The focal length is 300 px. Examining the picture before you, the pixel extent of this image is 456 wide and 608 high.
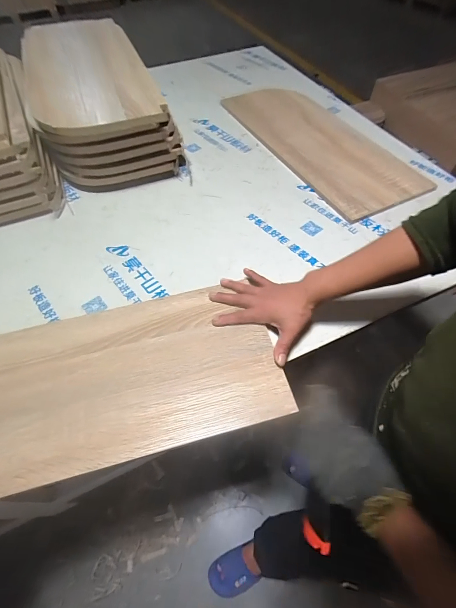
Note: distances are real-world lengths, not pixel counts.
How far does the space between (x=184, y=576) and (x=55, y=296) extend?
0.95 meters

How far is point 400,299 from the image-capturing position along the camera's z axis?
0.51m

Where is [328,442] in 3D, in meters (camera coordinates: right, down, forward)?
(0.118, 0.163, 0.358)

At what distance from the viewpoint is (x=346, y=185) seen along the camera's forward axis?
676mm

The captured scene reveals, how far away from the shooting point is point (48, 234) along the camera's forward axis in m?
0.63

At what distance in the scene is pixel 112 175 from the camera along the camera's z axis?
0.67 meters

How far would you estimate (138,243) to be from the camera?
60.1 centimetres

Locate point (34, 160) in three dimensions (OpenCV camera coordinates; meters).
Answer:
(-0.372, -0.277, 0.587)

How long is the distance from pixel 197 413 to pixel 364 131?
0.83 m

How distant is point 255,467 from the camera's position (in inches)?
43.80

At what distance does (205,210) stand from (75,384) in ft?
1.37

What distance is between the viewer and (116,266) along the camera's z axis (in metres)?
0.57

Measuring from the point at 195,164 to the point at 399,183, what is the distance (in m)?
0.47

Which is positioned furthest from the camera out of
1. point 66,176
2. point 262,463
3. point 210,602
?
point 262,463

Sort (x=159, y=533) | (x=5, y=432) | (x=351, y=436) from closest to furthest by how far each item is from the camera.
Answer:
(x=351, y=436) < (x=5, y=432) < (x=159, y=533)

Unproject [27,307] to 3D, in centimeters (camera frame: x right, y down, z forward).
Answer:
(-34.9, 0.6, 53.1)

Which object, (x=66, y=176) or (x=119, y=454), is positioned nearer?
(x=119, y=454)

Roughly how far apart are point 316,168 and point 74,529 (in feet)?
4.21

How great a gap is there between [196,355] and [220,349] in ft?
0.12

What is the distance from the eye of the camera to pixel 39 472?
1.222ft

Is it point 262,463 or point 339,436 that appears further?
point 262,463

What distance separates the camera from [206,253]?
577 millimetres

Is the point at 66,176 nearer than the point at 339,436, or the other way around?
the point at 339,436
